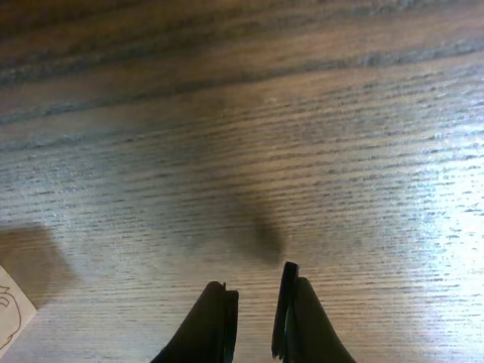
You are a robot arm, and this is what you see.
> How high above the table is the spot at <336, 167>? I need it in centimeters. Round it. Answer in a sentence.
It's 0 cm up.
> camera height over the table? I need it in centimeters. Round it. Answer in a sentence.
It's 8 cm up.
